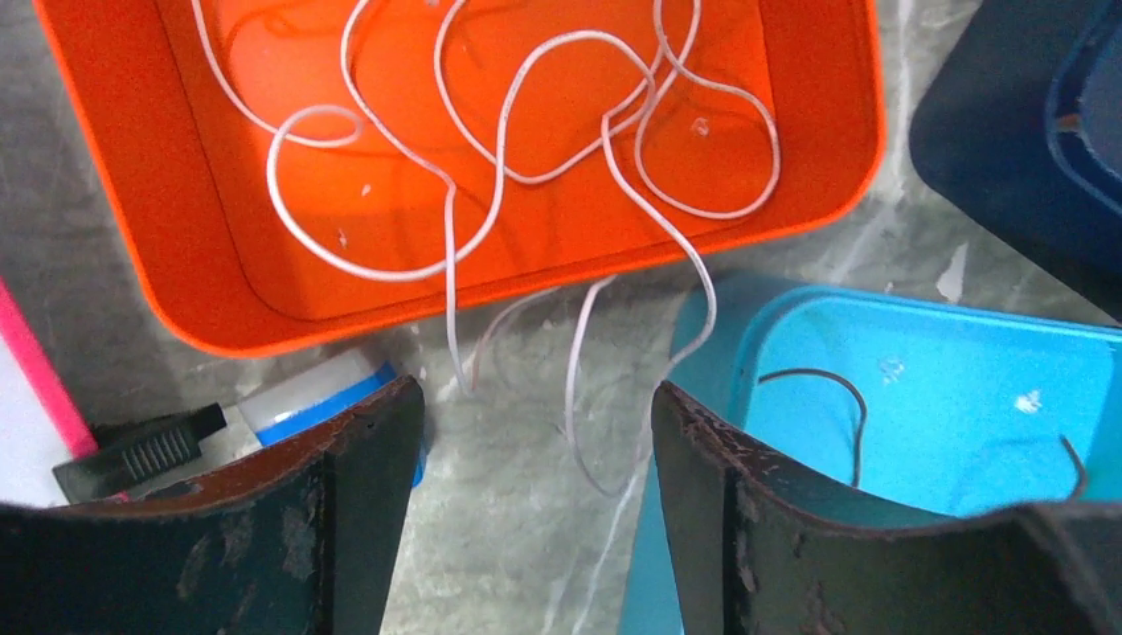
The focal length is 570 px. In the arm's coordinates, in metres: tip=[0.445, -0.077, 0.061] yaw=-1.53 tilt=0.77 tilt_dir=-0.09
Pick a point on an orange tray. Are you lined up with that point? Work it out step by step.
Orange tray: at (246, 296)
Spot straight below the gripper: (523, 351)
Offset right in the image ≈ -0.087 m
Offset up in the image ≈ 0.021 m
Image right, in the arm's axes = (cos(yaw), sin(yaw)) = (cos(-1.53), sin(-1.53)) = (0.041, -0.999)
Image up, in the arm's axes = (-sin(yaw), cos(yaw)) = (0.999, 0.041)
Move = offset right × image right + offset up × image up = -0.087 × (0.041, -0.999) + 0.021 × (0.999, 0.041) = (0.017, 0.088) m
Target = tip + move = (0.445, -0.077) + (0.017, 0.088) = (0.462, 0.011) m
Distance to move = √(0.017² + 0.088²) = 0.090 m
Lined up (within 0.02 m)? 0.090 ≥ 0.02, so no
